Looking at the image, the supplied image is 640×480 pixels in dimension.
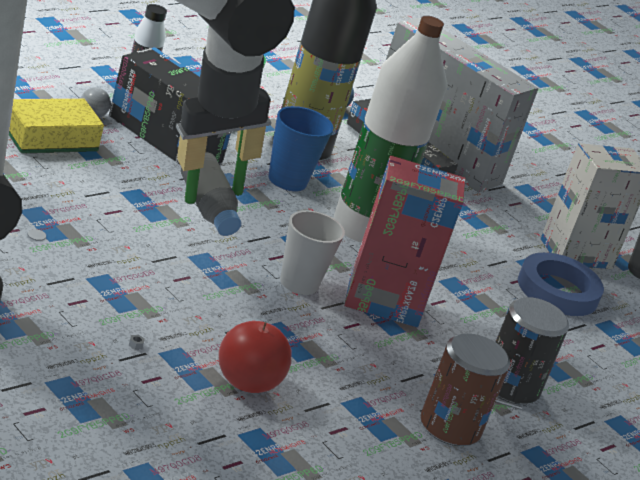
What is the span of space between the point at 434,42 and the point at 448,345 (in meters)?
0.434

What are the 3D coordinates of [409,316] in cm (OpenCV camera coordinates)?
(11.1, 9.4, 209.1)

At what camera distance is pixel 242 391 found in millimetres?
1893

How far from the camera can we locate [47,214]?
6.863 ft

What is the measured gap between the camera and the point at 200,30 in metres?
2.655

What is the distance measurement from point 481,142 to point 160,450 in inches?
33.19

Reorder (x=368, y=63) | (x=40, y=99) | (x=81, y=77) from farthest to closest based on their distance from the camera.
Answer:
(x=368, y=63) → (x=81, y=77) → (x=40, y=99)

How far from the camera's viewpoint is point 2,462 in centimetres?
168.8

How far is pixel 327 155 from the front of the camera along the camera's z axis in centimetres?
240.7

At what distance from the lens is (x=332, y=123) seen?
2371 millimetres

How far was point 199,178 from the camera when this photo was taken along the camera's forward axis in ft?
6.565

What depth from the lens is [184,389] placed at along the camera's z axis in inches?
73.52

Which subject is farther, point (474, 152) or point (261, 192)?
point (474, 152)

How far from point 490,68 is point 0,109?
2.945 ft

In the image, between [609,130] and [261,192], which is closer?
[261,192]

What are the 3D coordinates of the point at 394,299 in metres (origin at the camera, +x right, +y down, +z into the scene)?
(0.092, 0.073, 2.082)

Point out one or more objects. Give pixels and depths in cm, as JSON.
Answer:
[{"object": "bottle", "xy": [216, 197], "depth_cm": 197.8}]

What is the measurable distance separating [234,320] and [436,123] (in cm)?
59.6
